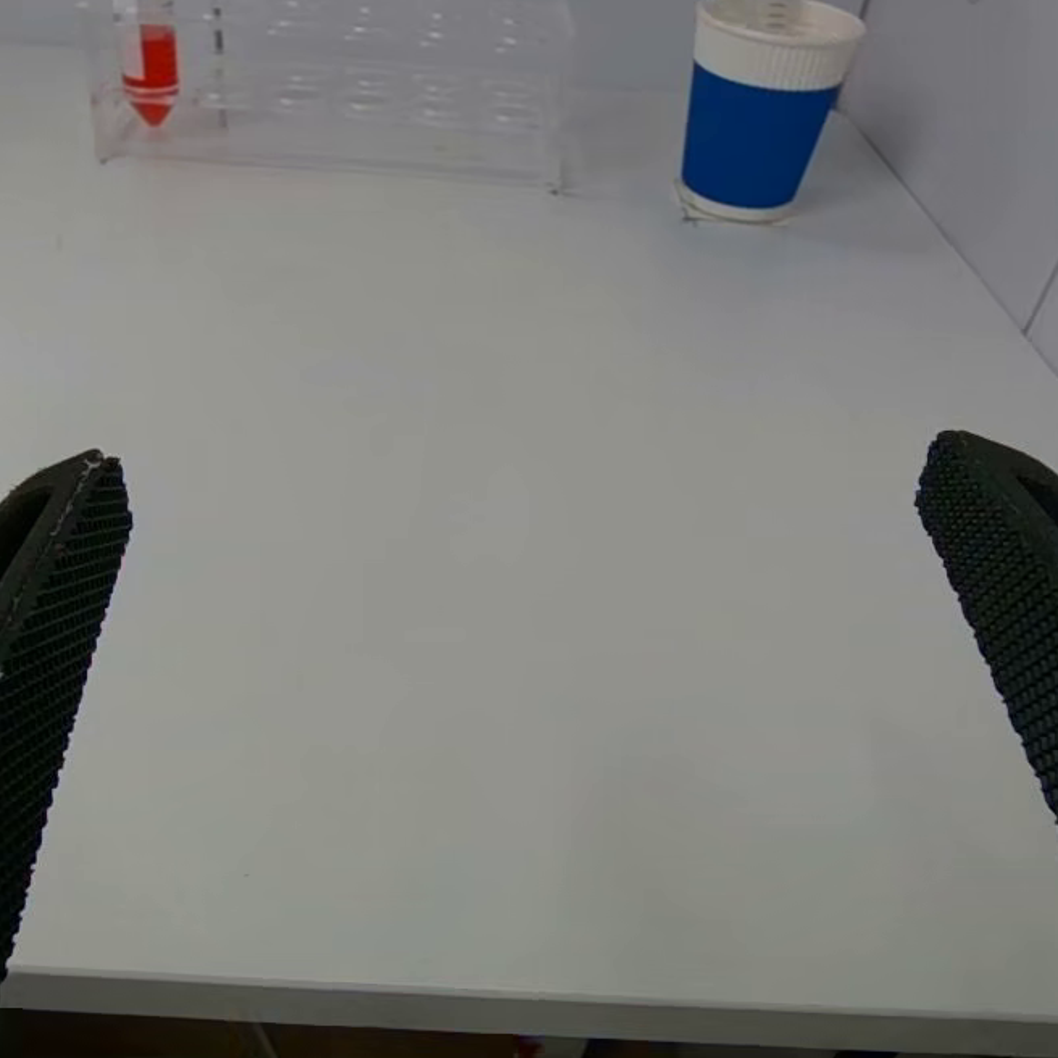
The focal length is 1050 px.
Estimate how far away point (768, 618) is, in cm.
30.7
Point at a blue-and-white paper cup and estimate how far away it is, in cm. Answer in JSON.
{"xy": [768, 74], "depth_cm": 46.7}
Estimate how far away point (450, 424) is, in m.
0.369
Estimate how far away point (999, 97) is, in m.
0.484
